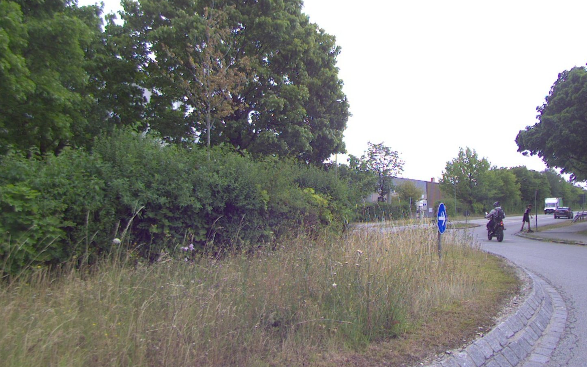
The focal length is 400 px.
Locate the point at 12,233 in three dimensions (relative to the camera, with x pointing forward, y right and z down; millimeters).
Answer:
(5261, -3602, 624)

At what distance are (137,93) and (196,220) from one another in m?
11.2

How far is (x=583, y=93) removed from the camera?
20384 millimetres

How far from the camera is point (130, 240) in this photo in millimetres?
6137

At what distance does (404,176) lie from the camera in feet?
180

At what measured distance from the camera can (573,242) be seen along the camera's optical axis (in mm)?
15130

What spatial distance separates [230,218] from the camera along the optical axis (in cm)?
672

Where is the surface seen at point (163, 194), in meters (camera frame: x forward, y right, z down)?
(6.34, -2.03, 0.16)

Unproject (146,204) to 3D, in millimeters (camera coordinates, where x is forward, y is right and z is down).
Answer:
(6352, -2304, 325)

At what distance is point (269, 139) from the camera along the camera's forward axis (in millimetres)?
12612

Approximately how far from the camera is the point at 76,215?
575 centimetres

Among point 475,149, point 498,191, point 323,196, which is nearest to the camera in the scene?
point 323,196

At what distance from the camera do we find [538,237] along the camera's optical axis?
18.1m

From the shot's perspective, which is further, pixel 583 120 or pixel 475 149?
pixel 475 149

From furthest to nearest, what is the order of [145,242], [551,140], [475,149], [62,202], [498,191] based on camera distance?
[498,191] > [475,149] > [551,140] > [145,242] > [62,202]

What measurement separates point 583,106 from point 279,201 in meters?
20.7

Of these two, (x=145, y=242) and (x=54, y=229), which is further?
(x=145, y=242)

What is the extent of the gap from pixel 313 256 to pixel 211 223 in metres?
1.85

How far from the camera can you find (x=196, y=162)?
7351 millimetres

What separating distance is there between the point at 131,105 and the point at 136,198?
33.8 ft

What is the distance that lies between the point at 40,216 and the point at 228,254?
2.59 m

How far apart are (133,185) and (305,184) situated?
4.56m

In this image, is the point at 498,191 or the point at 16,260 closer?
the point at 16,260
